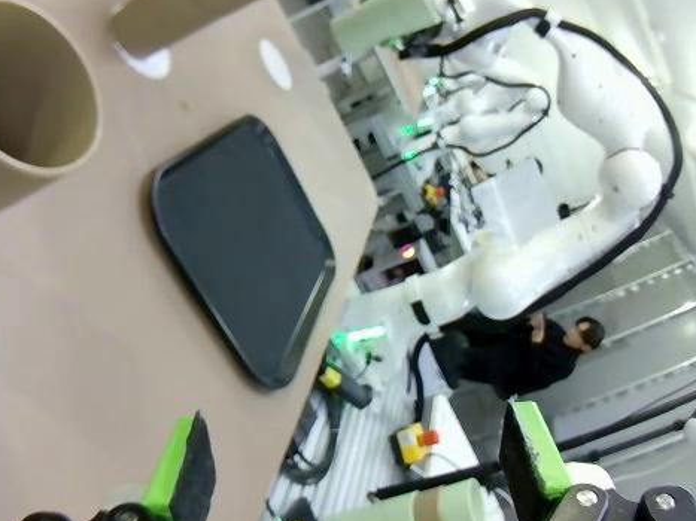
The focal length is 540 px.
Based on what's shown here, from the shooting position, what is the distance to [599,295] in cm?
440.4

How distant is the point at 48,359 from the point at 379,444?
2.950 feet

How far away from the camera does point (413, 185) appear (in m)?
2.39

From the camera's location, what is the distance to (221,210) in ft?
1.95

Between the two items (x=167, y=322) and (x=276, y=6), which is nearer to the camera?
(x=167, y=322)

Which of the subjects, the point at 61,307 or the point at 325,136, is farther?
the point at 325,136

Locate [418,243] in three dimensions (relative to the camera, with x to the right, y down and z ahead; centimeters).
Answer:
(34.3, -8.2, 265.5)

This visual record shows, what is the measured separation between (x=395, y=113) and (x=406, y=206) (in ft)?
1.66

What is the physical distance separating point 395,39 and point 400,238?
1.77 m

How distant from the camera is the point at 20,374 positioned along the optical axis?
0.30 m

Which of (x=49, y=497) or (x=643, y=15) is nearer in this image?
(x=49, y=497)

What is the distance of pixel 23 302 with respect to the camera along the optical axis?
0.32 metres

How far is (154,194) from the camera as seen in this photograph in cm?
47.3

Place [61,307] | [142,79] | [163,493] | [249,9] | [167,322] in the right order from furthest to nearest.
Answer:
[249,9] → [142,79] → [167,322] → [61,307] → [163,493]

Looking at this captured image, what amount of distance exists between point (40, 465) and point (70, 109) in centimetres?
22.0

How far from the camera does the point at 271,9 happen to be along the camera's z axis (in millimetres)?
1006

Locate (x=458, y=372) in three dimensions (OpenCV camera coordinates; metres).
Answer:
(0.569, 0.578, 2.730)

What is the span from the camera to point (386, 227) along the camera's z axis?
267.1cm

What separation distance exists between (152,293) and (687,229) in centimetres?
497.1

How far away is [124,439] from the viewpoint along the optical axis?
36.3 centimetres

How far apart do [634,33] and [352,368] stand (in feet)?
13.81

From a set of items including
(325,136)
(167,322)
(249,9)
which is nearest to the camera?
(167,322)

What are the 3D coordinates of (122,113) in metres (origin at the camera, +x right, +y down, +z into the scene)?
(-0.218, -0.142, 0.485)
